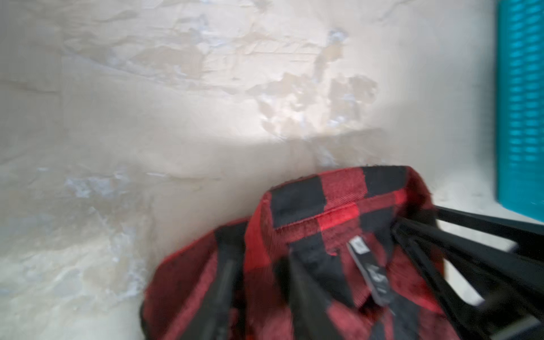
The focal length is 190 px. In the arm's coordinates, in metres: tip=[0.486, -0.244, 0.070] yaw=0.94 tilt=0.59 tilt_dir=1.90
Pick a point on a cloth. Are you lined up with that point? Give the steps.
Cloth: at (322, 209)
Where the gripper would land: (235, 239)
Error right in the picture ≈ 0.045 m
Error up in the picture ≈ 0.024 m
Picture right, in the arm's axes = (cos(yaw), sin(yaw)) = (cos(0.94), sin(0.94)) = (0.590, 0.808)
Picture up, in the arm's axes = (-sin(yaw), cos(yaw)) = (-0.808, 0.590)
Move = error right · picture right + error up · picture up = 0.045 · (0.590, 0.808) + 0.024 · (-0.808, 0.590) = (0.007, 0.051) m
Goal = tip + move = (0.486, -0.244) + (0.007, 0.051) = (0.493, -0.193) m
Distance to move = √(0.007² + 0.051²) = 0.051 m
Lined up (within 0.02 m)? 0.051 ≥ 0.02, so no
